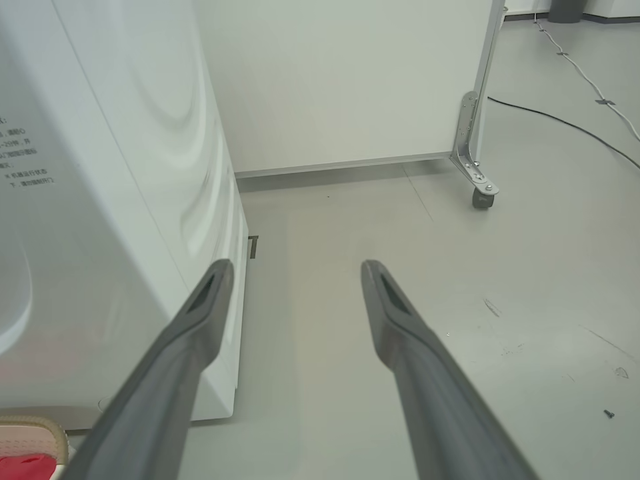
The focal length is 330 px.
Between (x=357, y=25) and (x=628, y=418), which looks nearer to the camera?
(x=628, y=418)

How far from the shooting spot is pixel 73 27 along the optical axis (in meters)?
0.172

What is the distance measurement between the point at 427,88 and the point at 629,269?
534 mm

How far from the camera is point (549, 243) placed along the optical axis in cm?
71.3

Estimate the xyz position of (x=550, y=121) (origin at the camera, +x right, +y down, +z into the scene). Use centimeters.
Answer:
(78.2, -40.5, 117.8)

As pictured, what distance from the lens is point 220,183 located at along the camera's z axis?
509 mm

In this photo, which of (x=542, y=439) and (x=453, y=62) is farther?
(x=453, y=62)

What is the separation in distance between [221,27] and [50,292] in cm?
61.2

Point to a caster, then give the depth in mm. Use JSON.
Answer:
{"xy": [481, 198], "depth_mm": 789}

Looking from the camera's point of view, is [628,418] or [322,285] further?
[322,285]

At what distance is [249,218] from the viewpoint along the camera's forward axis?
32.37 inches

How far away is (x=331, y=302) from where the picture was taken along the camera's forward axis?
614mm

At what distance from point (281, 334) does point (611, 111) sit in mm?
1405

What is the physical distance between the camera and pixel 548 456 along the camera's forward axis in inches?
16.58

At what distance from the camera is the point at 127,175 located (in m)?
0.222

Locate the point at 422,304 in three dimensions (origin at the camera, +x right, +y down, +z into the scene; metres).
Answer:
(0.181, 0.115, 0.606)

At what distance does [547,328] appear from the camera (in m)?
0.562

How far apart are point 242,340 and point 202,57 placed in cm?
45.4
